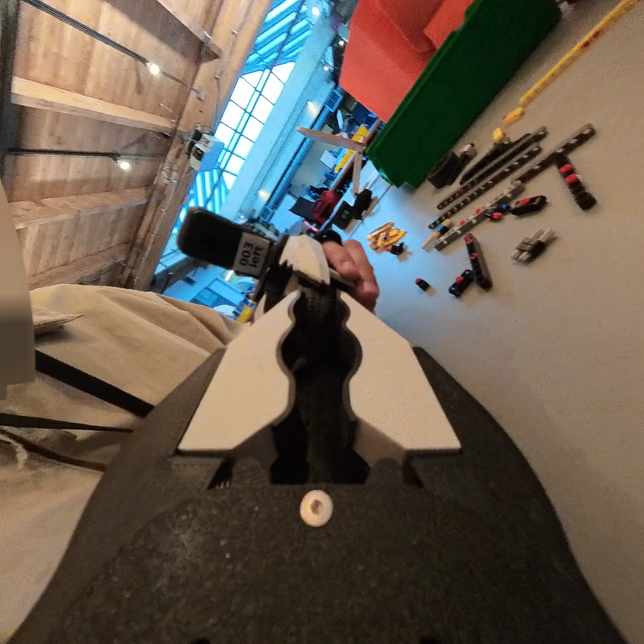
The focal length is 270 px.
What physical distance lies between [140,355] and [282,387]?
12.04 inches

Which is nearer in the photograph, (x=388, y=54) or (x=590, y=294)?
(x=590, y=294)

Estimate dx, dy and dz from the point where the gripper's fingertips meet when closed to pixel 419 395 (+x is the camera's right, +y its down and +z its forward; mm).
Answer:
(28, 36, -76)

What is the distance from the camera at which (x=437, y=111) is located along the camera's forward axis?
1.385ft

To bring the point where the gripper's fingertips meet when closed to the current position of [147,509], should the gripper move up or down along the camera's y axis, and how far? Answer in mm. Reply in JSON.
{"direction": "down", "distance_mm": 52}

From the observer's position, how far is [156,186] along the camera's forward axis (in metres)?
4.519

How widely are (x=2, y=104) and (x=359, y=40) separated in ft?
9.421

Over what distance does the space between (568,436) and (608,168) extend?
6.75 inches

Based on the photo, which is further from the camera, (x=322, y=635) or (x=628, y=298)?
(x=628, y=298)

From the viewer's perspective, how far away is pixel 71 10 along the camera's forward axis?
231.7cm

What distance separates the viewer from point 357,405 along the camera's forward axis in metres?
0.074

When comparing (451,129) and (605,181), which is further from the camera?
(451,129)

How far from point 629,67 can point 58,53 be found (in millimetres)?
4073

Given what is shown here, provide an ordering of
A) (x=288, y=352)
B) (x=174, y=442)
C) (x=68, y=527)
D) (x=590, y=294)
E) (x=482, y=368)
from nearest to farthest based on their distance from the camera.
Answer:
(x=174, y=442), (x=288, y=352), (x=590, y=294), (x=482, y=368), (x=68, y=527)

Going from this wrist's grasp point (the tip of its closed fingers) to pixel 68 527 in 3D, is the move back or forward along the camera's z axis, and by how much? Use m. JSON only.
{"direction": "forward", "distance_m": 0.031}

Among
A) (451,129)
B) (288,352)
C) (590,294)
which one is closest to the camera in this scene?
(288,352)

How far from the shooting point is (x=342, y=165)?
3.798m

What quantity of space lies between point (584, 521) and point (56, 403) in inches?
14.44

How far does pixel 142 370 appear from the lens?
30.3 centimetres

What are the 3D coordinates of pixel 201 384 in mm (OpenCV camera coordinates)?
(-36, 19, 80)

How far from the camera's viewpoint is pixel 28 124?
2539 millimetres

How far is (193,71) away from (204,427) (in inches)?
221.50

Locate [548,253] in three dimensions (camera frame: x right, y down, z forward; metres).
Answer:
(0.142, -0.043, 0.169)

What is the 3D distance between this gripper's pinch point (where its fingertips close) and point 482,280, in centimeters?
12.6

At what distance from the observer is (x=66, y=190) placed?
3.310 m

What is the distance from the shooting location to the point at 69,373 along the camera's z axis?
25.2 cm

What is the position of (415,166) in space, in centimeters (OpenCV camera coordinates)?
(16.1, -26.9, 46.6)
